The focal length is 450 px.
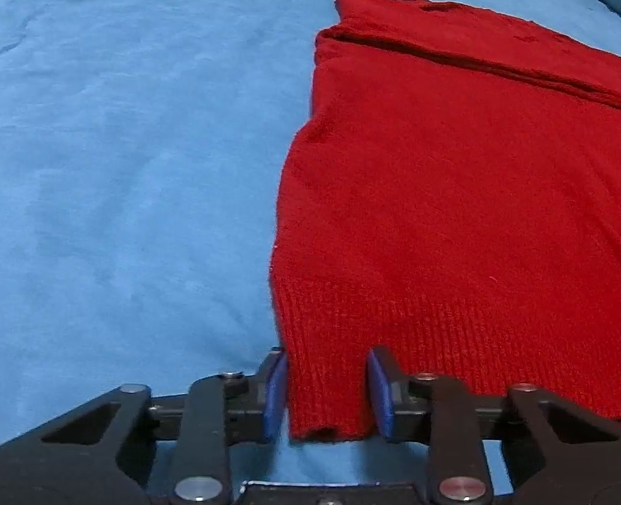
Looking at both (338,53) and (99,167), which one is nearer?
(99,167)

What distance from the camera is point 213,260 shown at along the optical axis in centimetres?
18.2

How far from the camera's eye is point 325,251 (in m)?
0.185

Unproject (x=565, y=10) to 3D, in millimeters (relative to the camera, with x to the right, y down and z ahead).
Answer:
(493, -481, 677)

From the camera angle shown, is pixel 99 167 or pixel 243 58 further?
pixel 243 58

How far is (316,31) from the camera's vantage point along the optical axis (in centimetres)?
37.5

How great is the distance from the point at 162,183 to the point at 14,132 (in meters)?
0.129

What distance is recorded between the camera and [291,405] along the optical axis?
0.137 meters

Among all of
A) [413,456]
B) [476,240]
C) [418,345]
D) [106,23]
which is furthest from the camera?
[106,23]

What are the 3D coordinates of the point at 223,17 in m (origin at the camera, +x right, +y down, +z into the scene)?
(-0.087, -0.229, 0.388)

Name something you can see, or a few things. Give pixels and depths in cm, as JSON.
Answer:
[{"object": "blue bed sheet", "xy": [66, 155], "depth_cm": 22.4}]

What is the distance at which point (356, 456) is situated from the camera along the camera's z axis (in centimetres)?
13.2

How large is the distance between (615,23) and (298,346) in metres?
1.027

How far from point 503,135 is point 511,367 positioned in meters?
0.181

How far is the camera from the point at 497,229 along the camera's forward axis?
20.9 centimetres

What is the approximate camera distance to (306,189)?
0.696ft

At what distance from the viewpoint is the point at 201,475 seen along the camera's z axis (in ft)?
0.213

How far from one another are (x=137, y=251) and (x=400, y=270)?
0.112m
